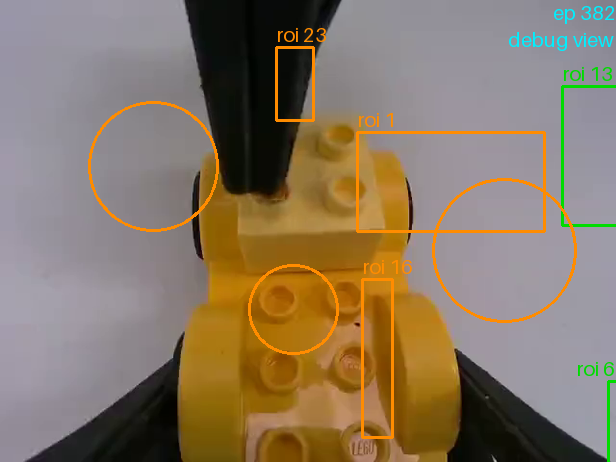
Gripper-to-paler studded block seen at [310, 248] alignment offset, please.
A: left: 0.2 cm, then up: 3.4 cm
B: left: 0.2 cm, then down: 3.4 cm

A

